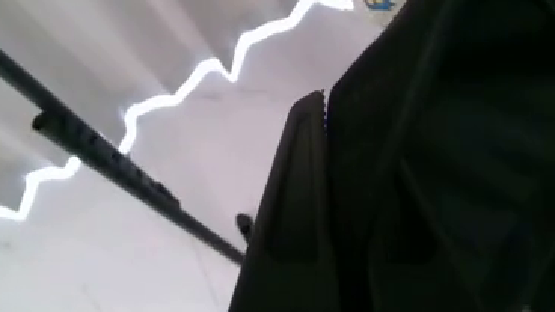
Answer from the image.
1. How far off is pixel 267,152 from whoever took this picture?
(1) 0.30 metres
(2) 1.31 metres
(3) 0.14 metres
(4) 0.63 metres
(2)
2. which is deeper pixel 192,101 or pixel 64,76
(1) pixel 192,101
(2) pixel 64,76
(1)
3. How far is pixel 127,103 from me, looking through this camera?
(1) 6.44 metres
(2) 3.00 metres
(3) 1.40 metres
(3)
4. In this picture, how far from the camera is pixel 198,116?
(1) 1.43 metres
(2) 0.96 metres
(1)
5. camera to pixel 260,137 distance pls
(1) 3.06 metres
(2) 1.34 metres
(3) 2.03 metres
(2)
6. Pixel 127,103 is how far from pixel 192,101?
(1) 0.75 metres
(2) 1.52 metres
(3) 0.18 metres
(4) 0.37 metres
(3)
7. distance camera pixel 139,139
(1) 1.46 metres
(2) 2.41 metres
(1)
